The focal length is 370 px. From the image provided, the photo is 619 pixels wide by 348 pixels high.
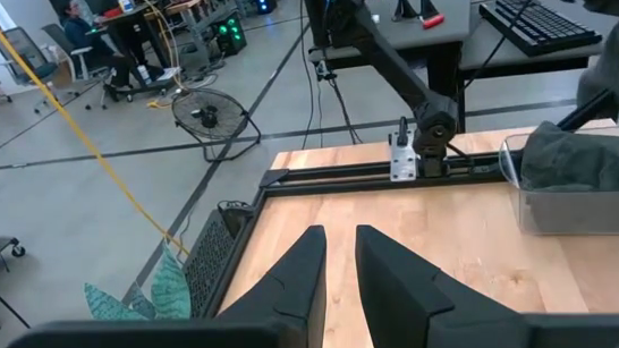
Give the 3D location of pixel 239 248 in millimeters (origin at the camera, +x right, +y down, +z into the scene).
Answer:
(-136, 146, 714)

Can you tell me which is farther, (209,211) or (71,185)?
(71,185)

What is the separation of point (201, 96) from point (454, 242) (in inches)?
93.99

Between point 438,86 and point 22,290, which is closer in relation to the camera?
point 438,86

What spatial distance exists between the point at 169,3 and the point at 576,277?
5.241m

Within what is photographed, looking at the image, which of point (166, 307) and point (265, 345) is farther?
point (166, 307)

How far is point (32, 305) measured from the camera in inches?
79.06

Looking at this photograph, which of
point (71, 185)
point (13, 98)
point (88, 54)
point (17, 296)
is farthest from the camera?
point (13, 98)

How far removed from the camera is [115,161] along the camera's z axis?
3.355 m

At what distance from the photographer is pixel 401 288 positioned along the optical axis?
2.67 inches

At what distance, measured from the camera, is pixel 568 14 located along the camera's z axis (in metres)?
1.003

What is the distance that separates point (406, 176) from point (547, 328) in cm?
73.8

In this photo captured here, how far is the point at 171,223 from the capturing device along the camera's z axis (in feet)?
7.741

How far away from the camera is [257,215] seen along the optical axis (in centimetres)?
79.1

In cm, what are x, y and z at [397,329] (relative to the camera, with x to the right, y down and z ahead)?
(1.7, 3.0, 7.1)

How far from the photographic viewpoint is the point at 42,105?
212.86 inches

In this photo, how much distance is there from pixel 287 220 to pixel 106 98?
16.910 ft

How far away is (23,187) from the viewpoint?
3332mm

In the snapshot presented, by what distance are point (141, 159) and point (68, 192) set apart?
63.7cm

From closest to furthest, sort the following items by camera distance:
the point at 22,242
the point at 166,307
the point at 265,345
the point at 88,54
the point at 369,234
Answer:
the point at 265,345, the point at 369,234, the point at 166,307, the point at 22,242, the point at 88,54

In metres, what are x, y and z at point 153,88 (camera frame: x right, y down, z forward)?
(-2.014, -1.099, 4.680)

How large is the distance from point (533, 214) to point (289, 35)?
5.241 metres

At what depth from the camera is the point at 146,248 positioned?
85.52 inches
